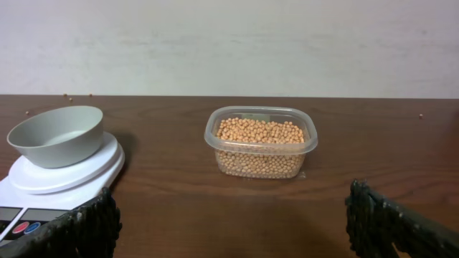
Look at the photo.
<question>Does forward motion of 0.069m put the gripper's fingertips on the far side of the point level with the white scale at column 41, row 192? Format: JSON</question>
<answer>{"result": false}</answer>
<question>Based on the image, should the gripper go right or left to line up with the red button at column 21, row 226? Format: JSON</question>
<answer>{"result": "left"}</answer>
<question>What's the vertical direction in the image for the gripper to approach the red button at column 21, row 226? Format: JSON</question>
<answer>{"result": "down"}</answer>
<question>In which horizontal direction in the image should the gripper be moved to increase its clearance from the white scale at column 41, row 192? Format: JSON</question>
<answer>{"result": "right"}</answer>
